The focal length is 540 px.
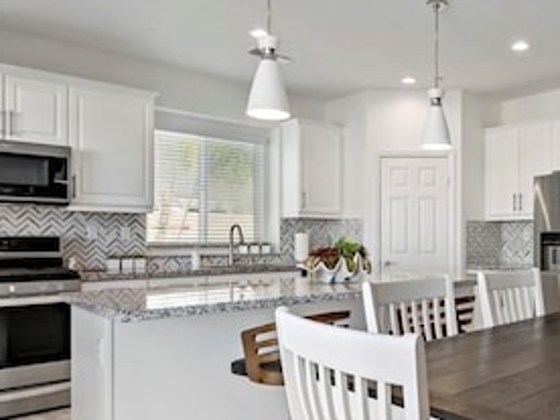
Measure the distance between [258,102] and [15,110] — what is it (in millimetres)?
2422

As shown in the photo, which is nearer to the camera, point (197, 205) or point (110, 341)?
point (110, 341)

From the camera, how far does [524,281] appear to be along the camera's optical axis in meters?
2.38

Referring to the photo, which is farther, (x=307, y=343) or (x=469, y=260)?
(x=469, y=260)

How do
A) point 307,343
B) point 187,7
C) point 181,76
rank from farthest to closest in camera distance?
point 181,76 > point 187,7 > point 307,343

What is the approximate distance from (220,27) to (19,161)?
1641 millimetres

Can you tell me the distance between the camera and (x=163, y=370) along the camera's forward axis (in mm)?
2530

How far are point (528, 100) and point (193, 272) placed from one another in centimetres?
361

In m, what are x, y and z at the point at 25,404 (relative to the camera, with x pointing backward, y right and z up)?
(-3.92, -1.56, -1.27)

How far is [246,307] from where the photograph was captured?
2394 mm

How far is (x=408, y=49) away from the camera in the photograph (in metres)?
4.11

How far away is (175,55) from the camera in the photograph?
4815 millimetres

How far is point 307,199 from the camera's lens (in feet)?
17.5

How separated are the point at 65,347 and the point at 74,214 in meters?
1.12

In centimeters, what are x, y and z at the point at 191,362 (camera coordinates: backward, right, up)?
(-260, -37, -70)

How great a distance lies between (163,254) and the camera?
16.7 ft

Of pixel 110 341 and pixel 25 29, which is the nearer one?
pixel 110 341

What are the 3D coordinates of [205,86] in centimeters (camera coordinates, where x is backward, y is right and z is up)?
(-536, -60, 113)

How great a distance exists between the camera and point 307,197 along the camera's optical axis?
5.34 m

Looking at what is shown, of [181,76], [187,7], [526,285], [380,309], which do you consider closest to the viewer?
[380,309]

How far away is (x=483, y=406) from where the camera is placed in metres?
1.12

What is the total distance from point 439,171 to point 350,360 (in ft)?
14.4

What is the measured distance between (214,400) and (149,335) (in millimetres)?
457
